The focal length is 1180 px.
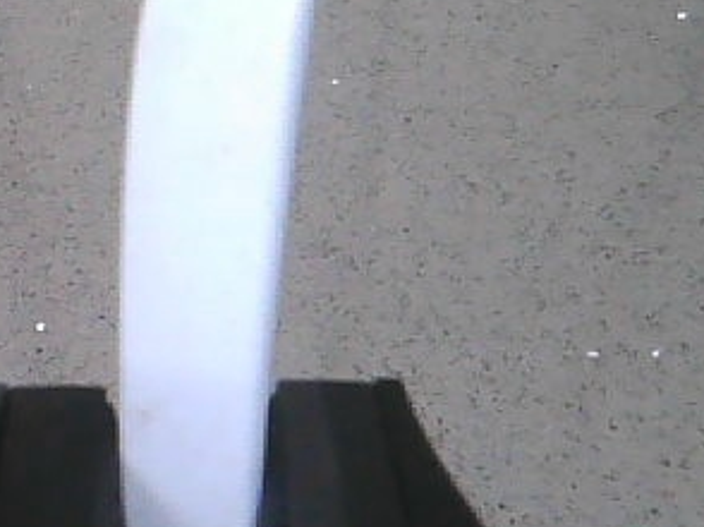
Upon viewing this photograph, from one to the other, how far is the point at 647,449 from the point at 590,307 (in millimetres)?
69

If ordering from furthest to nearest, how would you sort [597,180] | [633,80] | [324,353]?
[633,80] → [597,180] → [324,353]

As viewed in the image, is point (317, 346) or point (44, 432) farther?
point (317, 346)

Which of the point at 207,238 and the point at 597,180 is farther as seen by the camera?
the point at 597,180

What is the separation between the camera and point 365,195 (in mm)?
549

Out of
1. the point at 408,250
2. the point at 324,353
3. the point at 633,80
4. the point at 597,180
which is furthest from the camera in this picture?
the point at 633,80

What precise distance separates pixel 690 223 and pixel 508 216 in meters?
0.078

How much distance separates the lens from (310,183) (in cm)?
55.3

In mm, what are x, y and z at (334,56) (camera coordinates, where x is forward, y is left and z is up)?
(624, 9, 110)

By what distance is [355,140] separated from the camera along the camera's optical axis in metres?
0.577

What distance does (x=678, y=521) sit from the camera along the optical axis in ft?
1.449

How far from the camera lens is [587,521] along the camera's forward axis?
0.439 meters

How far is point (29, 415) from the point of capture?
10.7cm

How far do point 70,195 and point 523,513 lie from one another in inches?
9.57

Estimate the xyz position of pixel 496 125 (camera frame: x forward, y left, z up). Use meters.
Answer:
(0.590, -0.070, 0.068)

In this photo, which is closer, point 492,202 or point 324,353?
point 324,353

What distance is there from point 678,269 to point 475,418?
0.408 ft

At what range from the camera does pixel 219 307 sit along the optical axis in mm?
106

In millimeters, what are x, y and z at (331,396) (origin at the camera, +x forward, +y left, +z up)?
(112, 2, -12)

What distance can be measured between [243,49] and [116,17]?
55.7cm

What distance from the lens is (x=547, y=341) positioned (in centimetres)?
49.5

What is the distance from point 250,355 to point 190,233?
1.2 cm

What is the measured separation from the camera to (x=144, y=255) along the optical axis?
0.106m
